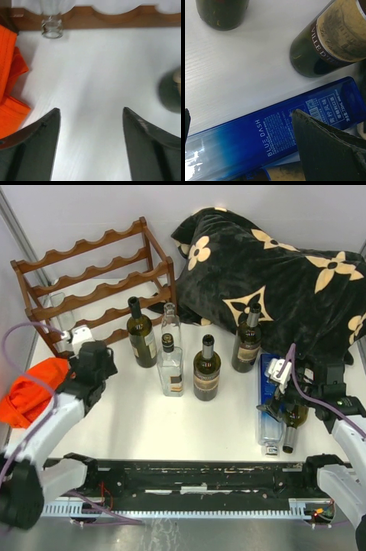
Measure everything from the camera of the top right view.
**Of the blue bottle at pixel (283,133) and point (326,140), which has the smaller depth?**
point (326,140)

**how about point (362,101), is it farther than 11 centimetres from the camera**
yep

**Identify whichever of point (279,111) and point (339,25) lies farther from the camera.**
point (279,111)

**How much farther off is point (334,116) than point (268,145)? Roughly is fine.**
3 centimetres

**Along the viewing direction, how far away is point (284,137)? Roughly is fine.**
21 centimetres

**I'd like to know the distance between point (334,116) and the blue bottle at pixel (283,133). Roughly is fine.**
7 centimetres

